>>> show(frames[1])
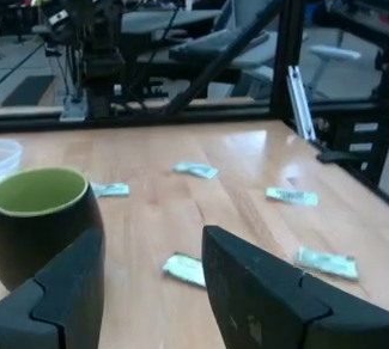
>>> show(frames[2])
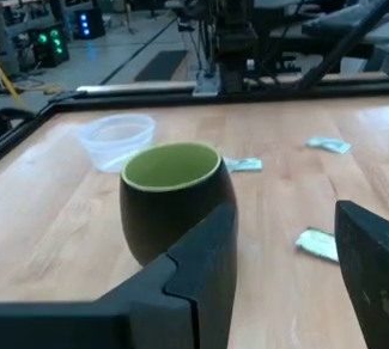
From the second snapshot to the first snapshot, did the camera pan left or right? Right.
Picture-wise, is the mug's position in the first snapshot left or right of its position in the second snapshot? Left.
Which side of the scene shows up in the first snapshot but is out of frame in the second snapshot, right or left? Right.
